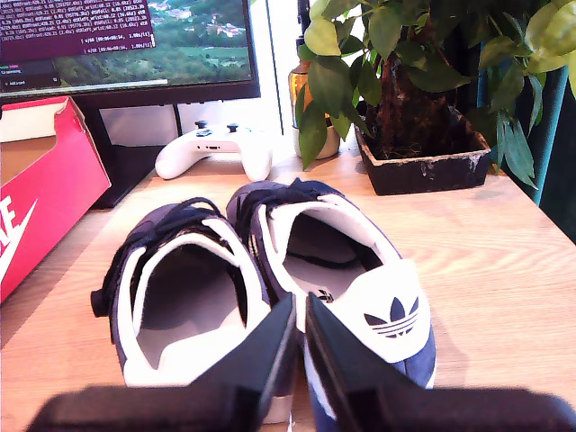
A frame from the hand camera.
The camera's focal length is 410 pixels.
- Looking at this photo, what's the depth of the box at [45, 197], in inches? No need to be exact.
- about 15 inches
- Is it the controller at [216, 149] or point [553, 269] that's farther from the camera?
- the controller at [216, 149]
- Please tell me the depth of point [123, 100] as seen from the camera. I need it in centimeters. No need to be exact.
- about 45 centimeters
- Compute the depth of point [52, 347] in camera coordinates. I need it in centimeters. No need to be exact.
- about 30 centimeters
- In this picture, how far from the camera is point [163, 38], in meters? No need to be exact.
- about 0.42 meters
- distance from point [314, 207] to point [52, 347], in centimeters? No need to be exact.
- about 22 centimeters
